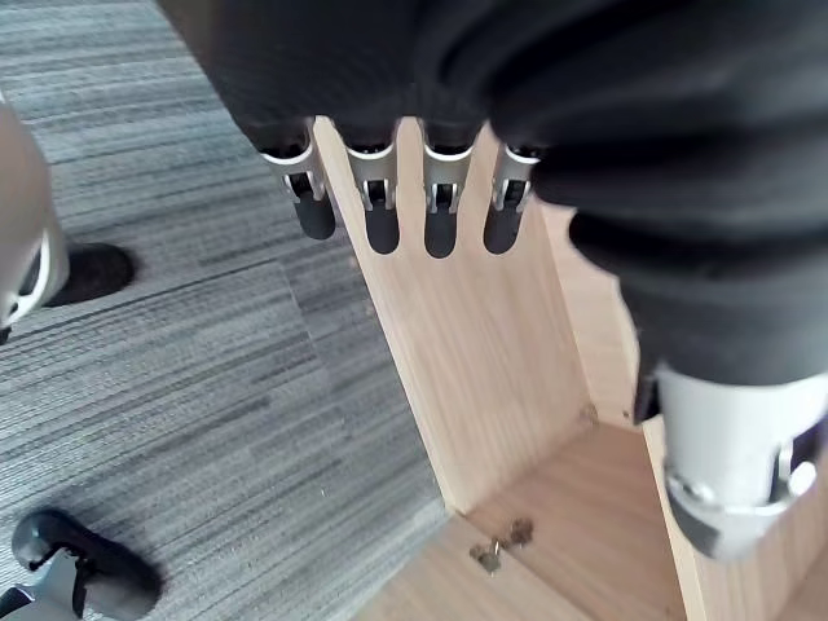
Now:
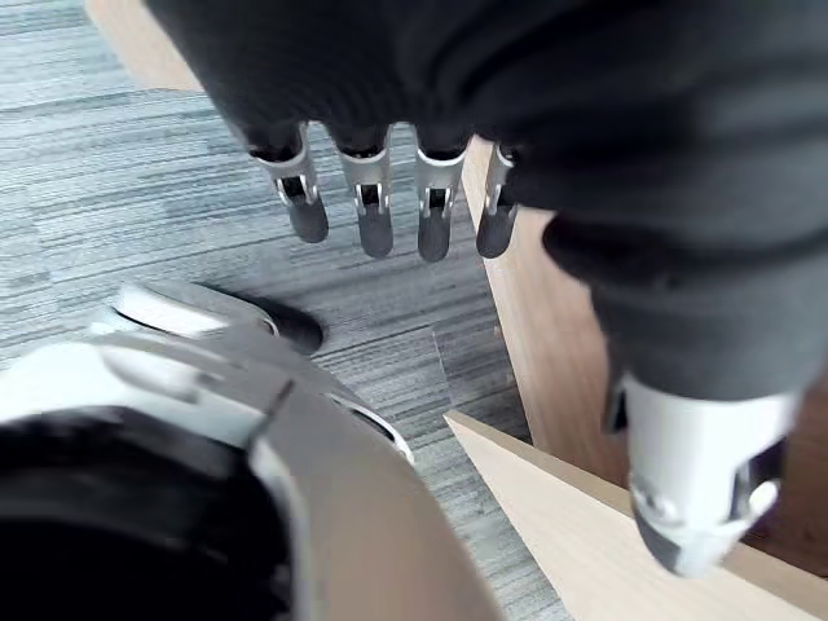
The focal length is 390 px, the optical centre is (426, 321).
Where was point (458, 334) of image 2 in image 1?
[310, 267]
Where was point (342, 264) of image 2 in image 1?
[158, 191]
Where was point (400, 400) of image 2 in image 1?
[250, 340]
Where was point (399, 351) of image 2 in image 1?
[243, 288]
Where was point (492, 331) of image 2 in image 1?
[347, 263]
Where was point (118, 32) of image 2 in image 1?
out of view
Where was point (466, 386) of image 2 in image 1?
[323, 319]
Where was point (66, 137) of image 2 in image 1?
out of view
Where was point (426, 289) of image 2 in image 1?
[268, 219]
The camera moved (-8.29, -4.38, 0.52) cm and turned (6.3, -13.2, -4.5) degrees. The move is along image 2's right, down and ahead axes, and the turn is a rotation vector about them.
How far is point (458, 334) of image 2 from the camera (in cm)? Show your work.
In image 1: (310, 267)
Lens distortion: small
Without the rotation = (310, 267) rotated by (-6.3, 13.2, 4.5) degrees = (406, 307)
Disparity in x = 406 - 458 = -52 px
Pixels from centre = 406 - 426 = -20 px
Depth = (focal length * move right - pixels from centre * move ahead) / disparity = (390 * (-8.29) - (-20) * 0.52) / (-52) = (-3233.1 - (-10.4)) / (-52) = -3222.7 / (-52) = 62.0 cm
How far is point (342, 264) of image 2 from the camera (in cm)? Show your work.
In image 1: (158, 191)
Lens distortion: small
Without the rotation = (158, 191) rotated by (-6.3, 13.2, 4.5) degrees = (287, 234)
Disparity in x = 287 - 342 = -55 px
Pixels from centre = 287 - 426 = -139 px
Depth = (focal length * move right - pixels from centre * move ahead) / disparity = (390 * (-8.29) - (-139) * 0.52) / (-55) = (-3233.1 - (-72.28)) / (-55) = -3160.82 / (-55) = 57.5 cm
